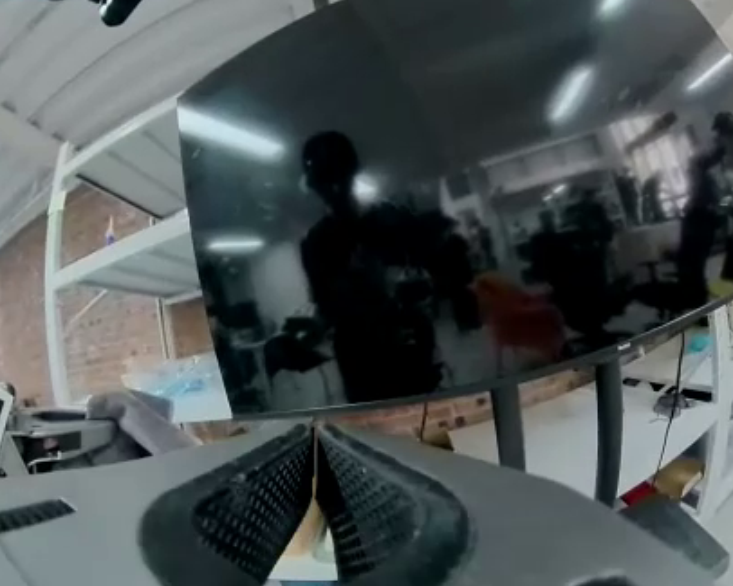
the point at column 177, row 175 camera distance	86.0 centimetres
measured distance the point at column 201, row 44 to the point at column 62, row 307	184.9 centimetres
farthest of the point at column 215, row 258 and the point at column 201, row 44	the point at column 201, row 44
the point at column 529, row 307 → the point at column 177, row 175 length	118.3 centimetres
the point at column 64, row 258–the point at column 215, row 258 distance	193.1 centimetres
lens-to-point at column 64, row 258 distance	116.4 centimetres
